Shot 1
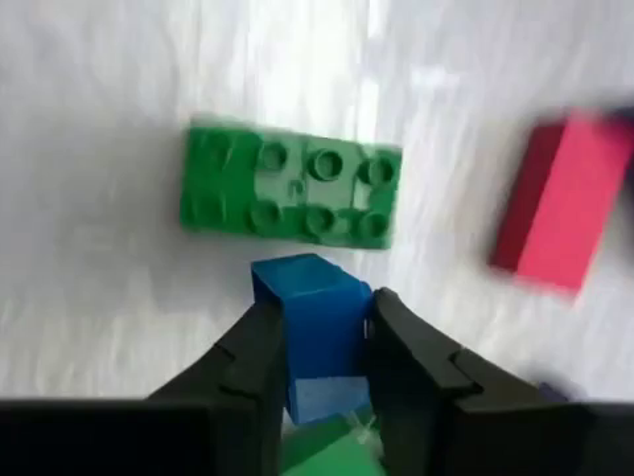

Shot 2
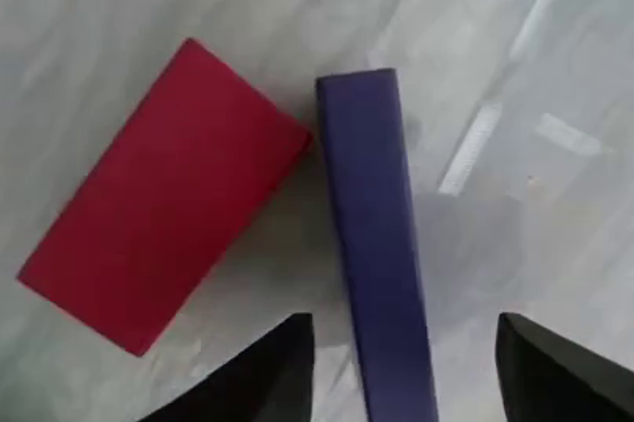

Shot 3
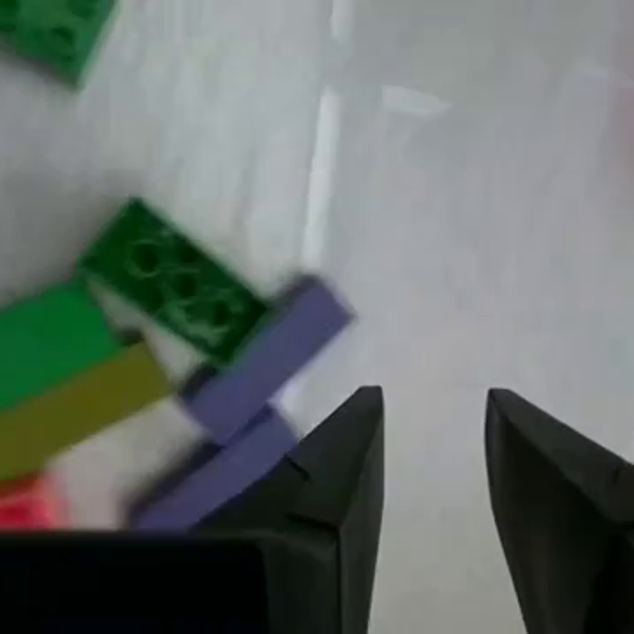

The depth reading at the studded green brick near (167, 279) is 20.3 cm.
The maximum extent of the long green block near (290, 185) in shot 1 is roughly 6.1 cm.
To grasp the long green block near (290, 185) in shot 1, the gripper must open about 3.0 cm.
